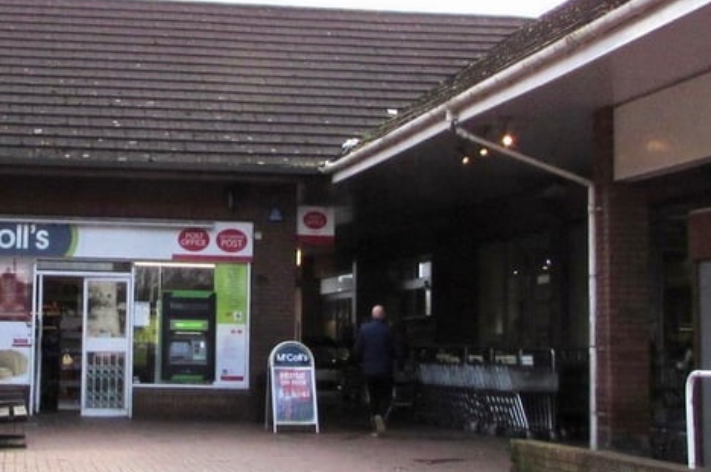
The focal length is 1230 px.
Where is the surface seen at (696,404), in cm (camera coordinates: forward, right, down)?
(938, 258, 127)

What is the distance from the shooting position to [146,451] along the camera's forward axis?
44.4 ft

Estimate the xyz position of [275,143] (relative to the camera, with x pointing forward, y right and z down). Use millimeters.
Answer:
(18016, -1165, -1353)

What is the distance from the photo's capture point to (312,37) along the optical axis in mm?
21129

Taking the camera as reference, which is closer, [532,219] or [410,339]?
[532,219]

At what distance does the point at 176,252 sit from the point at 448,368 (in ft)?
13.9

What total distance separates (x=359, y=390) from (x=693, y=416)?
1325 centimetres

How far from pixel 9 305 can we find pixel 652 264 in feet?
29.5

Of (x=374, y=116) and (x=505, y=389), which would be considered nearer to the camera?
(x=505, y=389)

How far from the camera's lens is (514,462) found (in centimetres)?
1143

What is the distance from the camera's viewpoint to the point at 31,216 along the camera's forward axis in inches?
687

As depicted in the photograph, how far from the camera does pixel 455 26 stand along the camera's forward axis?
2206 centimetres

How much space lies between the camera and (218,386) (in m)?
17.7

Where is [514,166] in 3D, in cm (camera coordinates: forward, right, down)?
(1645, 211, -93)

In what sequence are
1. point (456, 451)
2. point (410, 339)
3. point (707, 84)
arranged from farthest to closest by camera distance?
1. point (410, 339)
2. point (456, 451)
3. point (707, 84)

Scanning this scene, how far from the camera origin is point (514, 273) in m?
21.3

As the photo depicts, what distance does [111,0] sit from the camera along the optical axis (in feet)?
70.3

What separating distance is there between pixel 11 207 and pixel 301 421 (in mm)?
5185

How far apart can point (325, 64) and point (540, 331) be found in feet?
18.4

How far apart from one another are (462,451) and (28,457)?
15.7 feet

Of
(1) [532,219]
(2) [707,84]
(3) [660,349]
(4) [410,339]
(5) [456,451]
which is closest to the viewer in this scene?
(2) [707,84]

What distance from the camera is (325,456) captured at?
1349cm

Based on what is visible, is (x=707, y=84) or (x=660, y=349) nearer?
(x=707, y=84)
